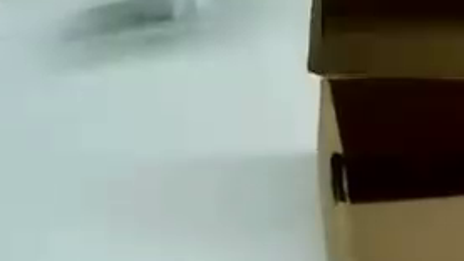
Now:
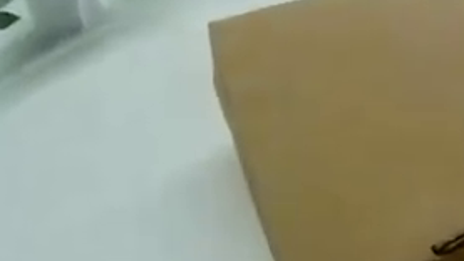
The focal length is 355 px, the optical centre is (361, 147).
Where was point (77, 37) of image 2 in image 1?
[167, 24]
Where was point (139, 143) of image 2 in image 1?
[219, 151]
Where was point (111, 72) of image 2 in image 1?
[199, 72]
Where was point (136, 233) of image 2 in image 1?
[200, 234]
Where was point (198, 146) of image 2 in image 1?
[276, 172]
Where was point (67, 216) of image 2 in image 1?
[130, 196]
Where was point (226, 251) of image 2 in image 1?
out of view
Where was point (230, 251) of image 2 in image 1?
out of view
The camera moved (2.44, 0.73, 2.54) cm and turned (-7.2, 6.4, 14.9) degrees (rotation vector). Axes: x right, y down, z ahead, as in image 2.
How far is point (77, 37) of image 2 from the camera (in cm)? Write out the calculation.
In image 1: (167, 24)
Lens distortion: too large to triangulate
Estimated depth ≈ 35.3 cm
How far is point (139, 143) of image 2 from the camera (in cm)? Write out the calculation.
In image 1: (219, 151)
Lens distortion: too large to triangulate
Estimated depth ≈ 23.1 cm
